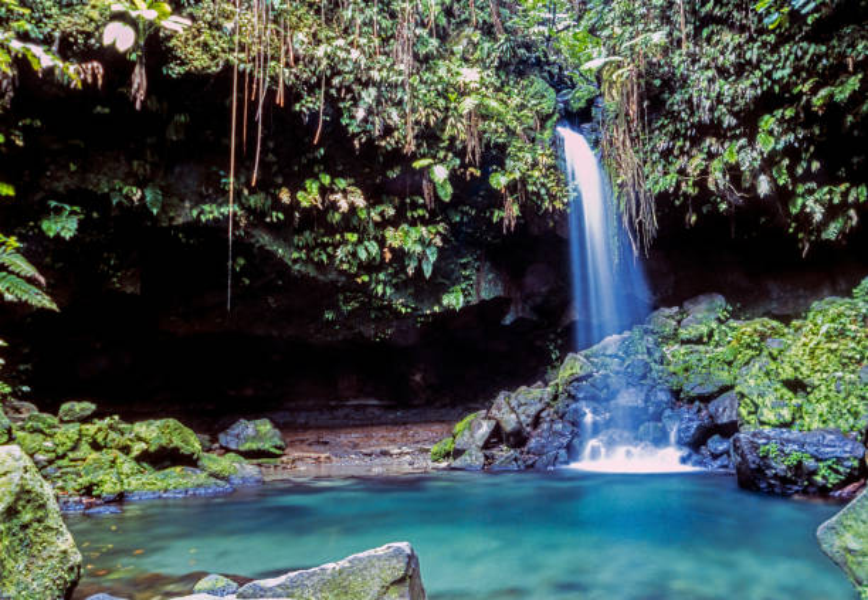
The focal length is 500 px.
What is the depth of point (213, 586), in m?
3.209
